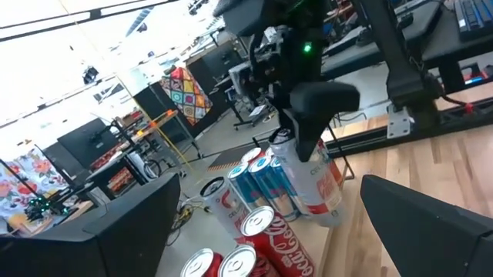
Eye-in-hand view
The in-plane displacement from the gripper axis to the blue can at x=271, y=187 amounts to 3 cm right and 19 cm down.
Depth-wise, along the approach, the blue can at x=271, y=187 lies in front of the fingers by 32 cm.
